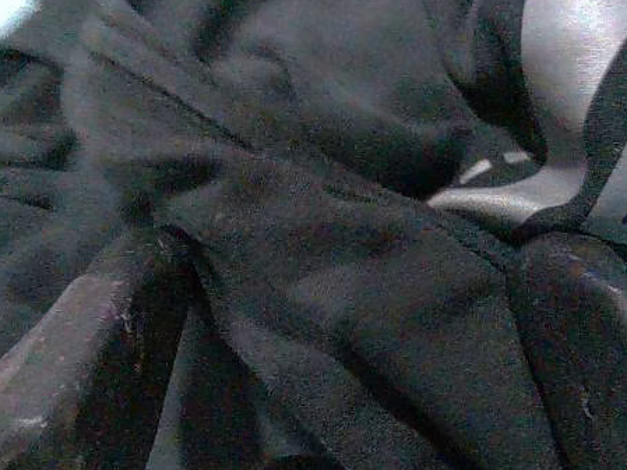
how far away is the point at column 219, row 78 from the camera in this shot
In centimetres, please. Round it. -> About 10 cm from the camera.
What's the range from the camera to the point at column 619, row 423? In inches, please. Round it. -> The point at column 619, row 423 sits about 3 in away.
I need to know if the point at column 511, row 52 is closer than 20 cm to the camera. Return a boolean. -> True
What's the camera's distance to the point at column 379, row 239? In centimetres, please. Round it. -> It's about 9 cm away.
